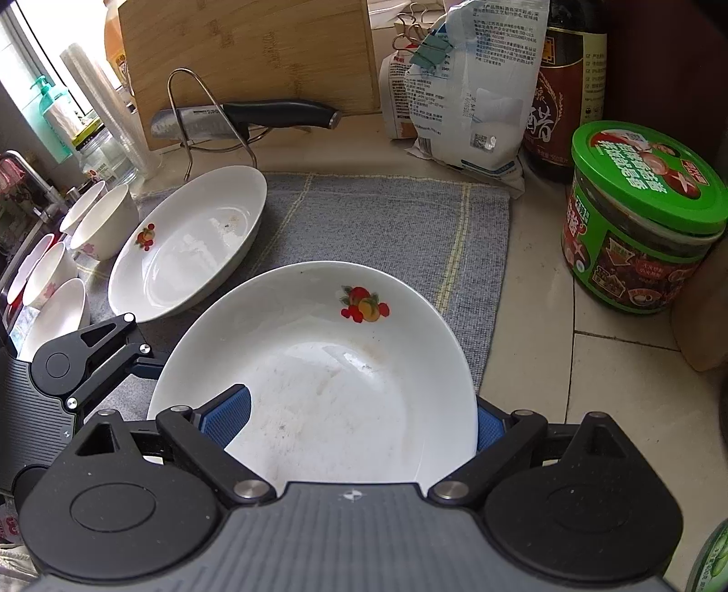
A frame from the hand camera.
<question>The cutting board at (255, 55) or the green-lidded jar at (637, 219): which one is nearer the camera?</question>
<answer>the green-lidded jar</answer>
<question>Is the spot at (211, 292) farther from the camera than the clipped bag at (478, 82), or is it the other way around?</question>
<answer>the spot at (211, 292)</answer>
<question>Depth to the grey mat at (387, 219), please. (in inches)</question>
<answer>approximately 10 inches</answer>
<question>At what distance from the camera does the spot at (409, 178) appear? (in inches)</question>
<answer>approximately 10 inches</answer>
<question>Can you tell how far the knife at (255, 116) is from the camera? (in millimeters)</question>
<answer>approximately 277 millimeters</answer>
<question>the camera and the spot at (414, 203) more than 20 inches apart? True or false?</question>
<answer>false</answer>
